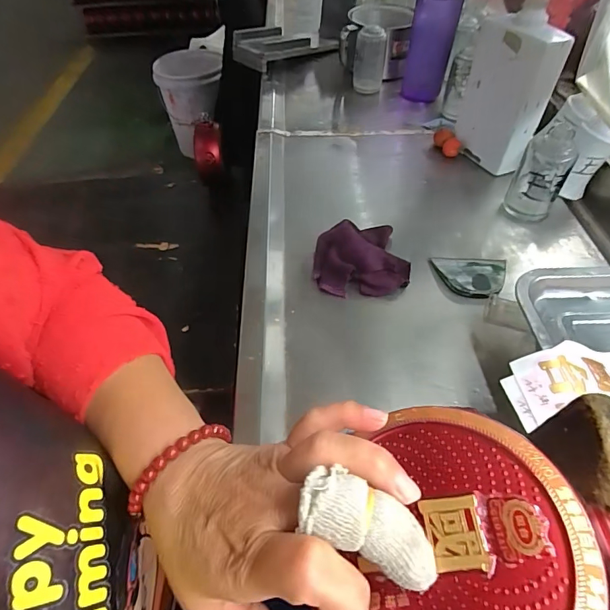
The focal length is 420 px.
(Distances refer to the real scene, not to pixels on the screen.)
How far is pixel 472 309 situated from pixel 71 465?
0.383 m

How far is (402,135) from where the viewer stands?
67.2 centimetres

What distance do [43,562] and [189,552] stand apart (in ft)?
0.213

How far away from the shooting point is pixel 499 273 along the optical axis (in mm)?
463

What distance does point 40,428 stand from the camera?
0.726 feet

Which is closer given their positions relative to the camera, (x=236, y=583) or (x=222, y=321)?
(x=236, y=583)

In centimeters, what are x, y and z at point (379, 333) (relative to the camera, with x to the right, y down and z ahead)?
(7.8, 2.9, 43.8)

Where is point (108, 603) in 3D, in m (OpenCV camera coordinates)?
(-0.098, 0.148, 0.207)

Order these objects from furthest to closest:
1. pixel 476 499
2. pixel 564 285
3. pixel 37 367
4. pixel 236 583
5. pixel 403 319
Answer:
pixel 403 319
pixel 564 285
pixel 37 367
pixel 476 499
pixel 236 583

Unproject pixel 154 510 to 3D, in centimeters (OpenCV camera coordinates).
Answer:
(-7.7, 10.6, 21.4)

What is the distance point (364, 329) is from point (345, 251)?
0.088 meters

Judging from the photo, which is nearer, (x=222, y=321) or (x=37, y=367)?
(x=37, y=367)

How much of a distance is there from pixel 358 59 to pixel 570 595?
31.33 inches

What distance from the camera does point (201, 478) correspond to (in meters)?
0.220

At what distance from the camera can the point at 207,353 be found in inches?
28.11

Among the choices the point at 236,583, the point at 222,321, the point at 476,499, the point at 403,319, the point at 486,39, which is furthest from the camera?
the point at 222,321

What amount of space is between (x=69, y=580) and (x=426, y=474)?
0.178 meters

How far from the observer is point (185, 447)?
23.6cm

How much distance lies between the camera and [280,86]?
2.670 ft

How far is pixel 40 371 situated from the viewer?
287 millimetres

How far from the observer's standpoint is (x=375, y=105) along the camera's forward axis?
779mm

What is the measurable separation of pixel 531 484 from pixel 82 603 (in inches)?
8.55

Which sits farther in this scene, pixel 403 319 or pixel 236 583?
pixel 403 319
